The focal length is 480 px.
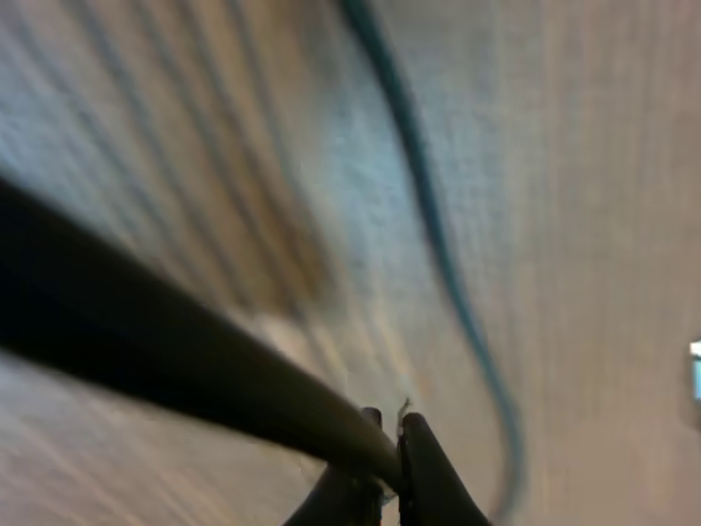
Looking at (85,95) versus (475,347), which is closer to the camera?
(85,95)

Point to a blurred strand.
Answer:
[428, 216]

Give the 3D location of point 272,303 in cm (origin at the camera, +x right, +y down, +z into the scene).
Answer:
(-1.9, 1.0, 11.7)

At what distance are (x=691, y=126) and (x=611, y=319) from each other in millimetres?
71

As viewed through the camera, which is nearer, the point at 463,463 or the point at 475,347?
the point at 475,347

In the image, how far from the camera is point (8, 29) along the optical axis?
0.245 feet

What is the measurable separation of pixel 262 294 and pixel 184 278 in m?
0.018

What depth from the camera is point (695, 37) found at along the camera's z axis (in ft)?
0.339

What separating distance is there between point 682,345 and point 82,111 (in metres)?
0.219

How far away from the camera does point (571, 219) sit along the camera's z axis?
128 millimetres

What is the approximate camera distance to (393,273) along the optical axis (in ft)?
0.405

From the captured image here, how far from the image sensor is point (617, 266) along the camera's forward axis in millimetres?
145

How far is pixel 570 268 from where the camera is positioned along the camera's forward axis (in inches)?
5.50

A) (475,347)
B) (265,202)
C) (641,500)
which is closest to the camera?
(265,202)

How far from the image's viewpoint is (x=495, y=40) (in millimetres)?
93

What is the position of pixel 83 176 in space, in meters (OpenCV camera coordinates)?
(-0.047, -0.015, 0.088)

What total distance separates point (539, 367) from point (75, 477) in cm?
14.7

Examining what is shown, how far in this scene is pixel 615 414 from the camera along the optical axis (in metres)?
0.206
